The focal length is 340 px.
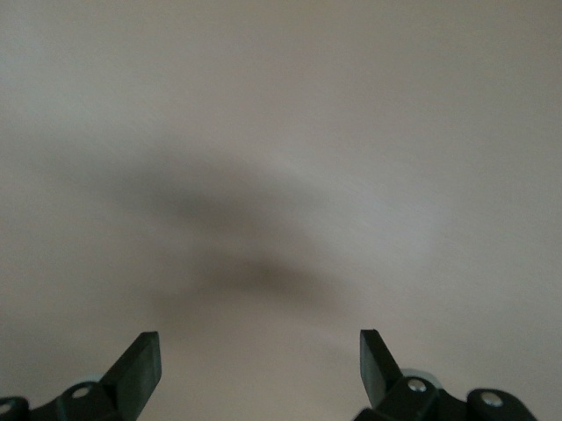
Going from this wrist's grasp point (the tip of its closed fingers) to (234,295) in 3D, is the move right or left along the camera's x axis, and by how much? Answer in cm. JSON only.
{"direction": "left", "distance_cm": 2.4}

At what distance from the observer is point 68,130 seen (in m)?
0.25

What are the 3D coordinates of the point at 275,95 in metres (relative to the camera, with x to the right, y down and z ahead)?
(-0.005, -0.084, 0.245)

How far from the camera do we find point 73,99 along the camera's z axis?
0.825 ft

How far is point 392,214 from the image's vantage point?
24.3cm

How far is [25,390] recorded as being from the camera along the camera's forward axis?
0.26 meters

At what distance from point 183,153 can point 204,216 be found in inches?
1.90

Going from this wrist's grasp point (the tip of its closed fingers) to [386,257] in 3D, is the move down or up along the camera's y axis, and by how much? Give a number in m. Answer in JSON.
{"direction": "up", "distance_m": 0.027}

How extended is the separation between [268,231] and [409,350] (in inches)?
5.24

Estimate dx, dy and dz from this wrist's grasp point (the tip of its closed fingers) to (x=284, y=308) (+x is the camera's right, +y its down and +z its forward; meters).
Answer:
(0.012, 0.010, 0.082)

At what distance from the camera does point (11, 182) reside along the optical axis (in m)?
0.25

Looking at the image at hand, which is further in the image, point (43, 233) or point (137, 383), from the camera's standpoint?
point (43, 233)

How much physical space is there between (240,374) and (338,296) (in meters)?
0.09

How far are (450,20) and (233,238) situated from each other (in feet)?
0.72

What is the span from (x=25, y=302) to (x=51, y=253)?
43mm

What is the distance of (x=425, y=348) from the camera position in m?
0.24

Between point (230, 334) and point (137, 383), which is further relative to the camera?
point (230, 334)

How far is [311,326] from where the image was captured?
0.805ft

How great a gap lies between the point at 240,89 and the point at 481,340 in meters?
0.25

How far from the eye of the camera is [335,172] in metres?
0.24

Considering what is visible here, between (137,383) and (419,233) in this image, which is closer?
(137,383)

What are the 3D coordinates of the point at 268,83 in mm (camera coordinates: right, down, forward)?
(-11, -93, 246)

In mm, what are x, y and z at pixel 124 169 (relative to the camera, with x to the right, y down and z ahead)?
(-117, -31, 250)

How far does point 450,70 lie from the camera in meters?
0.24

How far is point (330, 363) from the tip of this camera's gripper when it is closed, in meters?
0.11
